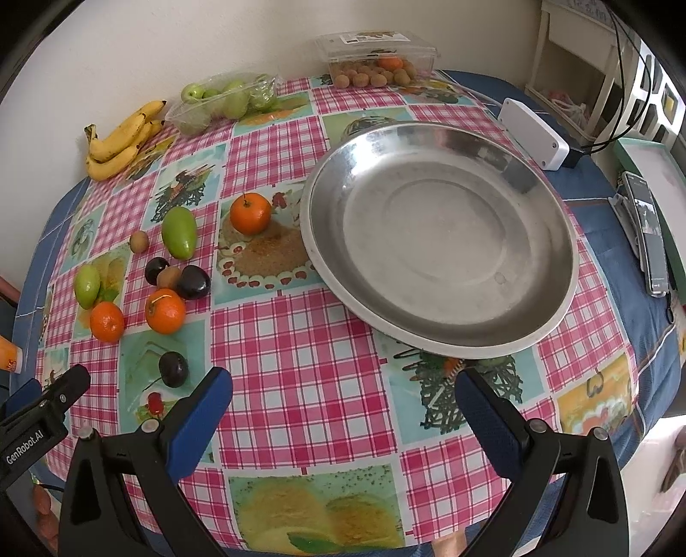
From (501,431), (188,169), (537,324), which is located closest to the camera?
(501,431)

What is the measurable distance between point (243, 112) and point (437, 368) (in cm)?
40.7

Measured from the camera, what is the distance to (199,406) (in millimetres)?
74

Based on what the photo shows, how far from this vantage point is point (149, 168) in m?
0.294

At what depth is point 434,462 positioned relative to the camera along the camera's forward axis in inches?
5.20

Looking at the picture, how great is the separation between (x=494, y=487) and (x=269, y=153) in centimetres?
37.1

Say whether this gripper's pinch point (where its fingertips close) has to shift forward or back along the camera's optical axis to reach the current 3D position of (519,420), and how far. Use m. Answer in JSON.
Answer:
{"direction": "back", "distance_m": 0.066}

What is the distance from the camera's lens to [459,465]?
12.8 cm

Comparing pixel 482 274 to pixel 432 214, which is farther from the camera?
pixel 432 214

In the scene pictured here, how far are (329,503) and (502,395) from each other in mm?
134

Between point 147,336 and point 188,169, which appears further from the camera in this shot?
point 188,169

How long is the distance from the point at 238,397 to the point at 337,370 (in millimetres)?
72

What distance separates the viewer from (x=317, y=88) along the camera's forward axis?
334mm

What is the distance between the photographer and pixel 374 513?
12.1cm

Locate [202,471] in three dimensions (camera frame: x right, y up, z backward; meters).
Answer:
(-0.101, -0.129, -0.139)

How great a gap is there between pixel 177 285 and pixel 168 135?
38.0 cm

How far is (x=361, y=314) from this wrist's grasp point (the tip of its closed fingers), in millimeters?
32

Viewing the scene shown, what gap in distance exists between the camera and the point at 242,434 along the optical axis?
151 mm

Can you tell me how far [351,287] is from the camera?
16.7cm

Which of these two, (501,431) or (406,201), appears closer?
(501,431)

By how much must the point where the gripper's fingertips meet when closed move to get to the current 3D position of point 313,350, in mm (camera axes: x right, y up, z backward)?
(-20, -1, -42)

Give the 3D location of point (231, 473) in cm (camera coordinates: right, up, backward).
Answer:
(-7.6, -12.3, -13.9)

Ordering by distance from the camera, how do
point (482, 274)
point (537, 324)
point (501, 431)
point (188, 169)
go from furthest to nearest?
point (188, 169)
point (482, 274)
point (537, 324)
point (501, 431)

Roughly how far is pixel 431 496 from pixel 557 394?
117 millimetres

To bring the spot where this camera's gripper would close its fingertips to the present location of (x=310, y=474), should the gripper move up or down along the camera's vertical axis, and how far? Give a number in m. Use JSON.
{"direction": "down", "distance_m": 0.077}

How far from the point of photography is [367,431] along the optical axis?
0.481 feet

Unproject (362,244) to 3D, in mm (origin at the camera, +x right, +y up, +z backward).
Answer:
(16, 38, -199)
